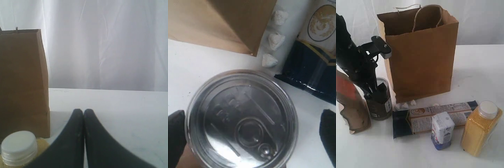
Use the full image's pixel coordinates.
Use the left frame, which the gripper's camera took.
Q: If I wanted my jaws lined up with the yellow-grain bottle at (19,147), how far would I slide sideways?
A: left: 7.0cm
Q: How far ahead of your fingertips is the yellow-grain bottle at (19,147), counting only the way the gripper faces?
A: 5.9cm
